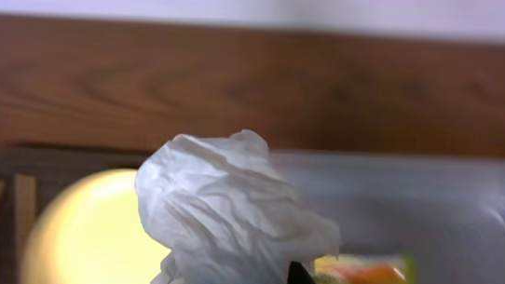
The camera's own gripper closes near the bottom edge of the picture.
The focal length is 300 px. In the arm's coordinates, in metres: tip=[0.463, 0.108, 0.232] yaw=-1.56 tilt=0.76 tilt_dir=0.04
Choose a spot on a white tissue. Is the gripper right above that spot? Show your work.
White tissue: pixel (224, 212)
Going straight down, the gripper lands at: (246, 277)
Gap right in the picture ≈ -0.005 m
Gap up in the picture ≈ 0.017 m
Picture right, in the arm's axes = (cos(yaw), sin(yaw)) = (cos(-1.56), sin(-1.56)) = (0.011, -1.000)
Picture up, in the arm's axes = (-sin(yaw), cos(yaw)) = (1.000, 0.011)
Move = gap right × picture right + gap up × picture up = -0.005 × (0.011, -1.000) + 0.017 × (1.000, 0.011) = (0.017, 0.005) m
New position = tip + move = (0.463, 0.108) + (0.017, 0.005) = (0.480, 0.113) m
Distance to move = √(0.017² + 0.005²) = 0.018 m
Lined up (within 0.02 m)? 0.018 < 0.02, so yes
